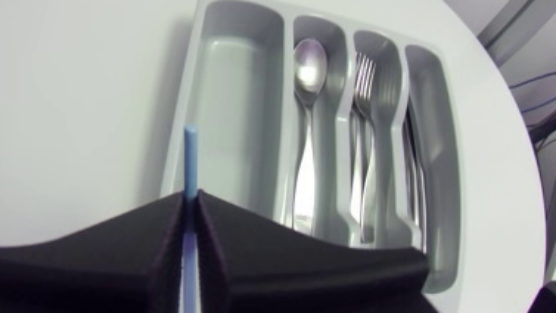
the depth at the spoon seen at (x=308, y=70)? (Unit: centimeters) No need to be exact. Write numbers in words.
Thirty-three centimetres
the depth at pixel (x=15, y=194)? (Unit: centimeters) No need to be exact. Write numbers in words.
Twenty-three centimetres
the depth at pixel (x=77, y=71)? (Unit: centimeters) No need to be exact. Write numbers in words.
Twenty-eight centimetres
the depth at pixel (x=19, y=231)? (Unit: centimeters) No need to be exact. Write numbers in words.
Twenty-two centimetres
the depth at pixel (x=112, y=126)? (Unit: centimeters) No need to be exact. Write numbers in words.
Twenty-eight centimetres
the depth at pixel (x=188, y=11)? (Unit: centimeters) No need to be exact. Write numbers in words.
Thirty-five centimetres
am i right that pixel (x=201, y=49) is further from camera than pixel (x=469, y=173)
No
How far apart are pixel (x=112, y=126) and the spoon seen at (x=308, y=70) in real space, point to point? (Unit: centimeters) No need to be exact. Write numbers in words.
Twenty centimetres
